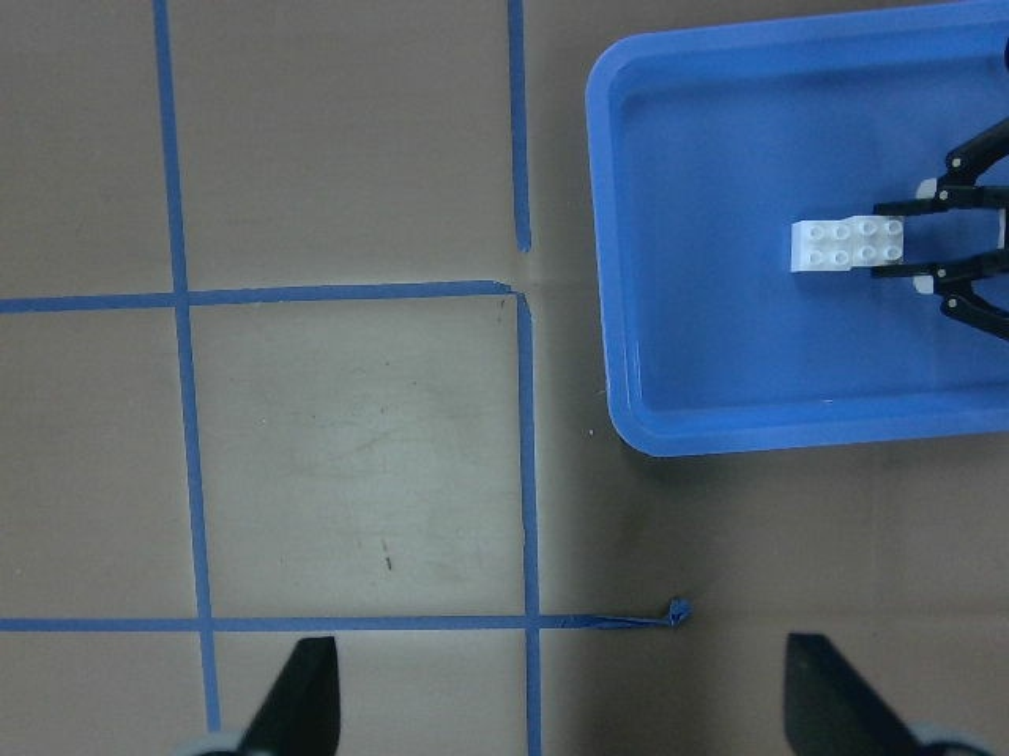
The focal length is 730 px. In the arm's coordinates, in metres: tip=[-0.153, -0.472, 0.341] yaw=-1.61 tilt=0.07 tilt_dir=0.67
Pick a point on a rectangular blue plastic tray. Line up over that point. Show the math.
Rectangular blue plastic tray: pixel (711, 363)
Going straight down, the gripper lands at: (552, 431)
Error right in the image: about 0.109 m
Error up in the image: about 0.045 m
Image right, in the arm's axes = (cos(yaw), sin(yaw)) = (cos(-1.61), sin(-1.61)) = (-0.039, -0.999)
Image up, in the arm's axes = (-sin(yaw), cos(yaw)) = (0.999, -0.039)
Move = error right * image right + error up * image up = 0.109 * (-0.039, -0.999) + 0.045 * (0.999, -0.039) = (0.041, -0.111) m
Goal = tip + move = (-0.153, -0.472) + (0.041, -0.111) = (-0.112, -0.583) m
Length of the move = sqrt(0.041^2 + (-0.111)^2) = 0.118 m
Lined up before the move (within 0.02 m)? 0.118 >= 0.02, so no
